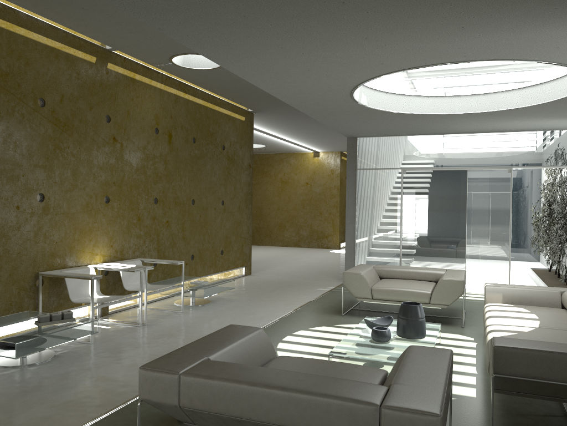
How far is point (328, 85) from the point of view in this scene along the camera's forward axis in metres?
5.25

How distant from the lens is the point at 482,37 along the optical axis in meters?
3.74

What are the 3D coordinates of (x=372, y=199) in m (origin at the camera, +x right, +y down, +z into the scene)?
(1.62, -0.24, 8.94)

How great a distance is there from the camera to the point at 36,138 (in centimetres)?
511

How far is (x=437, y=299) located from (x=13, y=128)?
197 inches

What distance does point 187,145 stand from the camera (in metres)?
7.80

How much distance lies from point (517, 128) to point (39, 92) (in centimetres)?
686

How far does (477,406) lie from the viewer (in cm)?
349

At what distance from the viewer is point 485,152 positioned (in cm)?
824

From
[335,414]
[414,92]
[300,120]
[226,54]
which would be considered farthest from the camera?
[300,120]

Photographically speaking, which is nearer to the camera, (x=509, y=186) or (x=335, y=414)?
(x=335, y=414)

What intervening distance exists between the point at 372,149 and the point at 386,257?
197cm

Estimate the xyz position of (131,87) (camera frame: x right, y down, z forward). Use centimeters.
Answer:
(-201, -165, 650)

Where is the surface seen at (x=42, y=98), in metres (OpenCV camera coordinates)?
(-2.54, -1.21, 5.18)

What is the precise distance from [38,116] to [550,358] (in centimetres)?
506

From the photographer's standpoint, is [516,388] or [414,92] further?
[414,92]

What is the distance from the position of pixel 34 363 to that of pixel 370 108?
4765mm

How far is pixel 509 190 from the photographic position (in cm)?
807

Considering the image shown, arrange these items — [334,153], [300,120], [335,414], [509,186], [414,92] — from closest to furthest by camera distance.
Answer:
1. [335,414]
2. [414,92]
3. [509,186]
4. [300,120]
5. [334,153]

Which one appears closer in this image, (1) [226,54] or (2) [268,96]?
(1) [226,54]

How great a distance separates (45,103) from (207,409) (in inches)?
164

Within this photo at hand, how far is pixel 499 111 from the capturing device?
6512 millimetres

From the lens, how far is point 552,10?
3211 millimetres
